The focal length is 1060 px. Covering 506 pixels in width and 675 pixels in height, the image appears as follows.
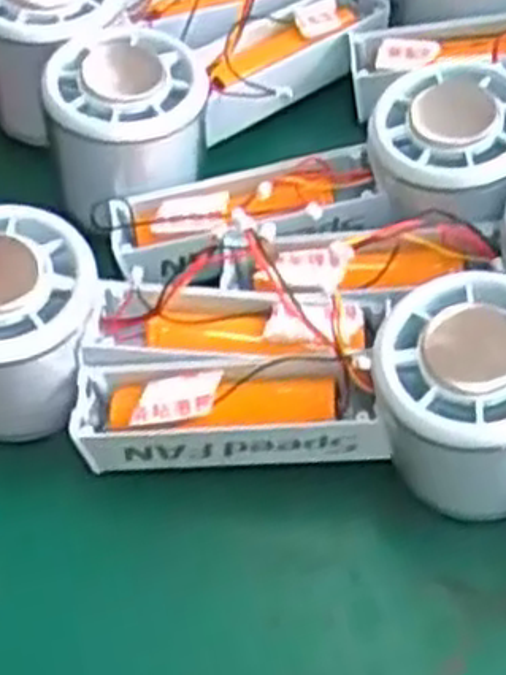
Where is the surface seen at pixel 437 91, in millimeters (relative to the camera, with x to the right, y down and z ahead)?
(63, -84, 357)

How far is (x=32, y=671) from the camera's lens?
0.347m

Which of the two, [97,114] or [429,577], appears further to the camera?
[97,114]

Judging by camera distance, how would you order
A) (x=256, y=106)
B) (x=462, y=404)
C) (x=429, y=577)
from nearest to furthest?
(x=462, y=404), (x=429, y=577), (x=256, y=106)

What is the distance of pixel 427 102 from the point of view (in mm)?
353

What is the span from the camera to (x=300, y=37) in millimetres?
420

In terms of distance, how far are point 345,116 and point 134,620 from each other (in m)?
0.219

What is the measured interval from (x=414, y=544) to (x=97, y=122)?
173mm

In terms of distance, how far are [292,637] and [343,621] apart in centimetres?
1.6

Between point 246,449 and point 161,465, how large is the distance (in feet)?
0.097

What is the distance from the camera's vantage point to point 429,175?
34.3cm

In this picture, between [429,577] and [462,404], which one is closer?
[462,404]

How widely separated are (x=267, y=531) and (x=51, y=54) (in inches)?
7.19

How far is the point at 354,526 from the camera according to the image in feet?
1.111

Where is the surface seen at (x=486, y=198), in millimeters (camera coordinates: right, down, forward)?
(76, -45, 341)

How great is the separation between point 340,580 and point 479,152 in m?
0.144

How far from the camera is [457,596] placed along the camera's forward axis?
324 millimetres

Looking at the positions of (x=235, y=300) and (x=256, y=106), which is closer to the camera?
(x=235, y=300)

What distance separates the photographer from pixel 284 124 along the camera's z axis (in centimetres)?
43.2

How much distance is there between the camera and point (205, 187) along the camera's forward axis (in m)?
0.378

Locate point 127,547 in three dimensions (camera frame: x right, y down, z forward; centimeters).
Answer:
(-4.1, 6.8, 35.3)

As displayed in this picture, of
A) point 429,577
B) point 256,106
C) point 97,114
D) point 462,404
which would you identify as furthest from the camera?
point 256,106

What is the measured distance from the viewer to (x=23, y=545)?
0.357 m
